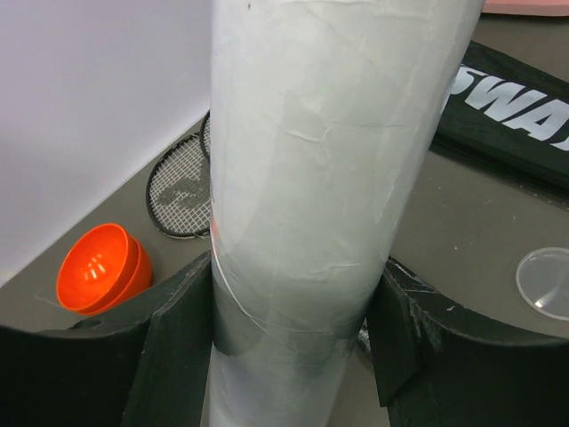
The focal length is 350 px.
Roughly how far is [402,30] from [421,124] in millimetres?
21

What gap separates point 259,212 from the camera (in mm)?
84

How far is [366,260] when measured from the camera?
0.306 ft

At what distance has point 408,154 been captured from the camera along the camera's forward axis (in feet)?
0.26

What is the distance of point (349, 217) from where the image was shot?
0.268 feet

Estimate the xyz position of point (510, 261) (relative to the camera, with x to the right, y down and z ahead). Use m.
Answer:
(0.210, 0.045, 0.326)

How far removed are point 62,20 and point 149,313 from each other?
60.3 centimetres

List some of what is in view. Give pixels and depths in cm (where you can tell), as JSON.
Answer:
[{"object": "black CROSSWAY bag", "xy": [516, 107], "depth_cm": 39.7}, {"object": "long white tube", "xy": [329, 178], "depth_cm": 7.5}, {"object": "orange cap", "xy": [102, 267], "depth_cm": 44.8}, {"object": "small clear round lid", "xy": [544, 283]}]

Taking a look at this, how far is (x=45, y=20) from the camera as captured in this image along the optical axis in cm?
49.4

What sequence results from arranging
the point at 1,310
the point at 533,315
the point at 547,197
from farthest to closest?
the point at 1,310 > the point at 547,197 > the point at 533,315

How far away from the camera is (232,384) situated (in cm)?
12.6

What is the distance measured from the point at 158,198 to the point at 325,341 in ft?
1.70

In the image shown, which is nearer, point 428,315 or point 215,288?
point 428,315

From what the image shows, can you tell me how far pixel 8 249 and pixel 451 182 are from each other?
28.54 inches

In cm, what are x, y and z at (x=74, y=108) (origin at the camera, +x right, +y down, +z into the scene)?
(-35.4, -17.5, 56.6)

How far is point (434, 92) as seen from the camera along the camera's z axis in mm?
72

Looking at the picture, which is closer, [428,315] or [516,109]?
[428,315]

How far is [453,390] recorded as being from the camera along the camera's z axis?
64 mm
